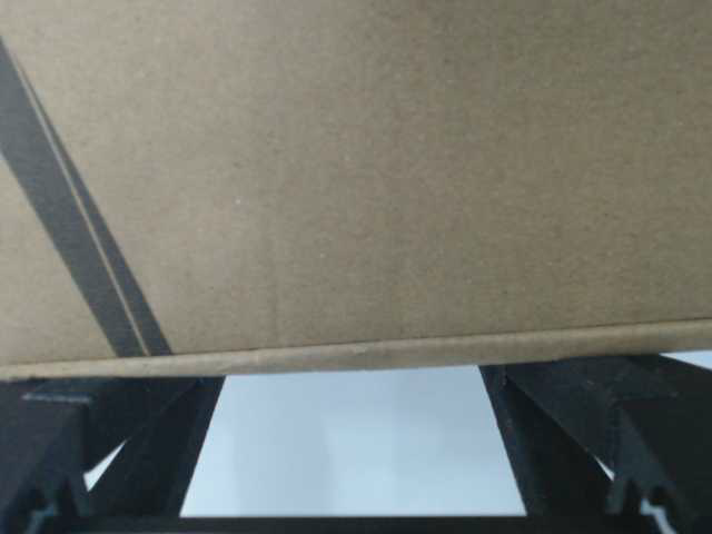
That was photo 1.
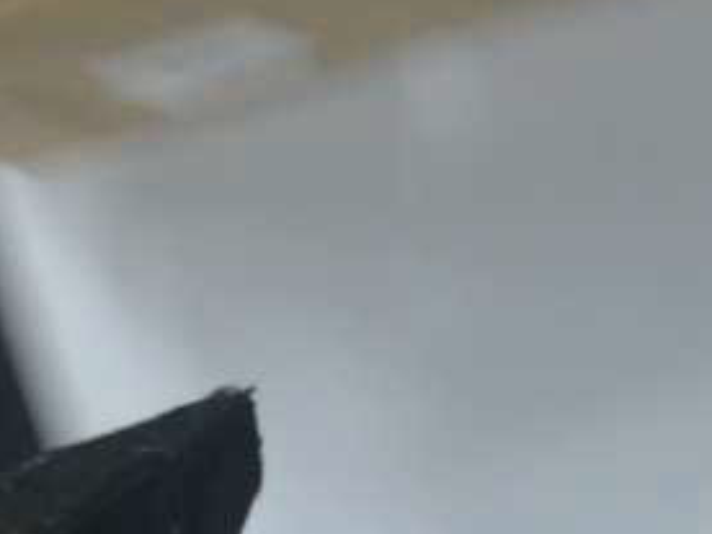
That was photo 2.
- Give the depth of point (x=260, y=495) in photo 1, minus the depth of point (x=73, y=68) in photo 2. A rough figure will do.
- 0.06 m
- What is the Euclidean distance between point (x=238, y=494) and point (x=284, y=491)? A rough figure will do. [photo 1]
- about 0.02 m
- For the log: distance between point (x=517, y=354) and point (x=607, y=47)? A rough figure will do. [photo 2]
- about 0.05 m
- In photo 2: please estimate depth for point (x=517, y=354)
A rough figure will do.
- about 0.28 m
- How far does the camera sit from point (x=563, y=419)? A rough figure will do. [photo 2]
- about 0.28 m
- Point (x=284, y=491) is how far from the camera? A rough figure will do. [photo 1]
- about 0.28 m
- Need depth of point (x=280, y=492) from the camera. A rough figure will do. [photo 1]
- about 0.28 m
